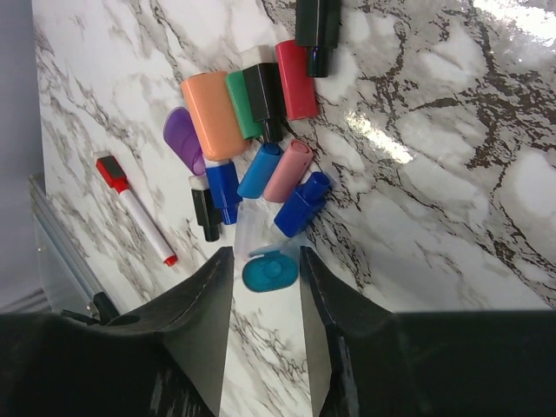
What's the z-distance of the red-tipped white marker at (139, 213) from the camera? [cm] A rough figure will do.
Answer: About 27 cm.
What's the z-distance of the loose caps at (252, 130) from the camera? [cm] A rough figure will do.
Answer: About 16 cm.
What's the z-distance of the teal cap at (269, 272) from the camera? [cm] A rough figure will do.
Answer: About 15 cm.
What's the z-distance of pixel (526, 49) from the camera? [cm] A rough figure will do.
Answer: About 9 cm.
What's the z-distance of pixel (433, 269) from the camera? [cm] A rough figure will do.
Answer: About 13 cm.
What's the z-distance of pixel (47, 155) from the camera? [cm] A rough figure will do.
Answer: About 39 cm.
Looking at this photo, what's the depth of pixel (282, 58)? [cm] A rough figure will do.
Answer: Close to 13 cm.
